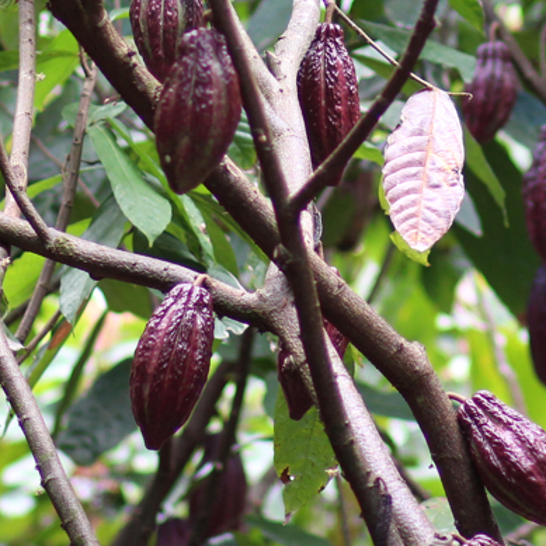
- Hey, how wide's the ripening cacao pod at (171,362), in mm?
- ~74mm
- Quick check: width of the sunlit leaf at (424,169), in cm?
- ~8cm
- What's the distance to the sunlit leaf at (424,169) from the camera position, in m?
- ~1.31m
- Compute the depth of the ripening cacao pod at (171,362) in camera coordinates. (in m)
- ~1.31m
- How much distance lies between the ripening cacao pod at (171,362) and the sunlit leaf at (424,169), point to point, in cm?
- ~31cm
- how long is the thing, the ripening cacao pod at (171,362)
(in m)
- ~0.17m
